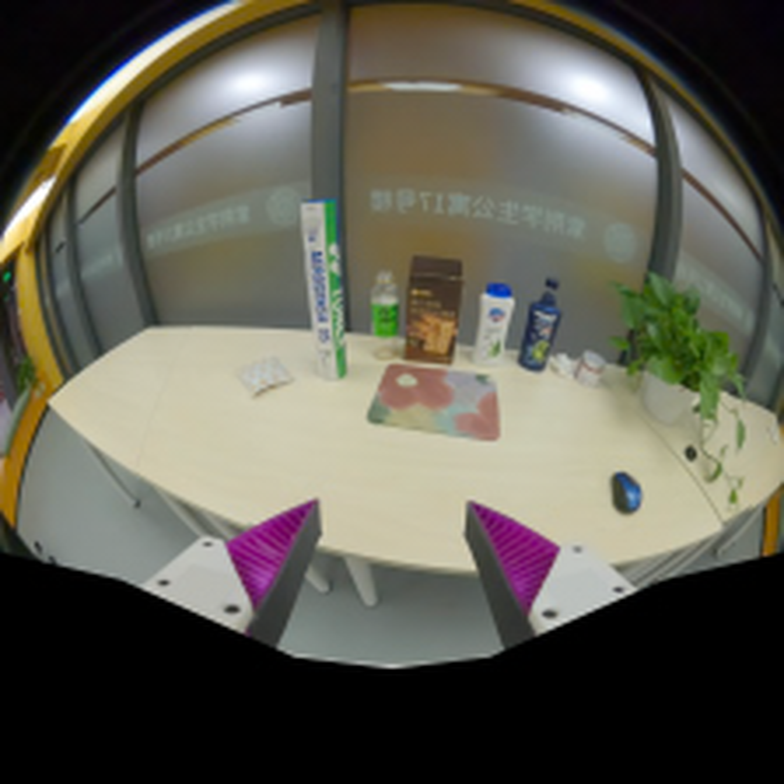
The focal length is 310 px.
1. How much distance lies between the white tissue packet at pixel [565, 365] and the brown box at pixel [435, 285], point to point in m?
0.398
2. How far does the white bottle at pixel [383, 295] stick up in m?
0.203
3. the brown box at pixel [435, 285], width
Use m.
0.108
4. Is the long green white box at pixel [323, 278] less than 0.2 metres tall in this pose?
No.
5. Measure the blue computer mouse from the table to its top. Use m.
0.038
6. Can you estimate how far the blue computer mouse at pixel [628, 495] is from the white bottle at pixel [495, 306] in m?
0.478
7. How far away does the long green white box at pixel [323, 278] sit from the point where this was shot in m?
0.533
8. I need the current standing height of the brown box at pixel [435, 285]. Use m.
0.243
